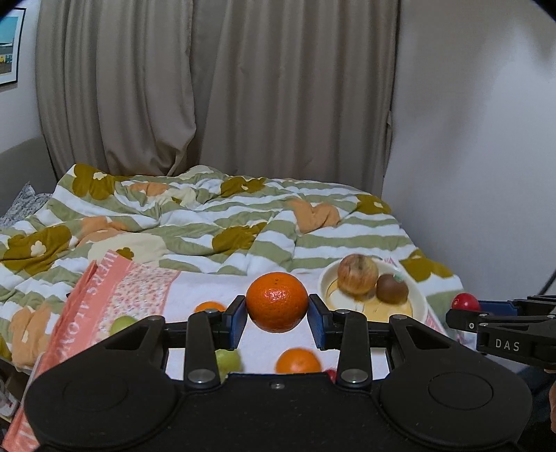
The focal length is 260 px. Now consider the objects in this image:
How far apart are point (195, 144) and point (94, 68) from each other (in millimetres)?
819

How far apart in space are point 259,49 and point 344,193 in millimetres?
903

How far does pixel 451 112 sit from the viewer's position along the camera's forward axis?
2.657ft

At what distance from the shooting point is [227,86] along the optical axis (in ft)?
3.896

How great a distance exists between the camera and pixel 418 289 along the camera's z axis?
0.429 m

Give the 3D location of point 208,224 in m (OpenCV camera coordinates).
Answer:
(-0.258, -0.067, 0.938)

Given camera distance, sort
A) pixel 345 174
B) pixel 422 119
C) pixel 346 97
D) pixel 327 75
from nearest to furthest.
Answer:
pixel 422 119
pixel 327 75
pixel 346 97
pixel 345 174

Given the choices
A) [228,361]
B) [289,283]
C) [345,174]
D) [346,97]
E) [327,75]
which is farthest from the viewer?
[345,174]

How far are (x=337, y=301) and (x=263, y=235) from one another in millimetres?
465

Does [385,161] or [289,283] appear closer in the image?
[289,283]

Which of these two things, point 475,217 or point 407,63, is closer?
point 475,217

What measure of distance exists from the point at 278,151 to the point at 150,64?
89.6 centimetres

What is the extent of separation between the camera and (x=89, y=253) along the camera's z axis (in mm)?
708

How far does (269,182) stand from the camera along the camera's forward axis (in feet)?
4.306

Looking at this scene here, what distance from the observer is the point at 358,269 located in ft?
1.397

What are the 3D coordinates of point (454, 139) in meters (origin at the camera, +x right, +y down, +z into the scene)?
(0.723, -0.424, 0.829)

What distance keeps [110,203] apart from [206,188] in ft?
1.525

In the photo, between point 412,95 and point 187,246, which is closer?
point 187,246

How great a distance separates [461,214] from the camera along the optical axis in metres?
0.845

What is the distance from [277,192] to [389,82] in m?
0.921

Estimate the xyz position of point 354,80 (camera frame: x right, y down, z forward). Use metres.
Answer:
(0.434, -0.927, 1.233)

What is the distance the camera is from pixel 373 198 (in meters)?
1.274

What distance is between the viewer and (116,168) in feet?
4.134
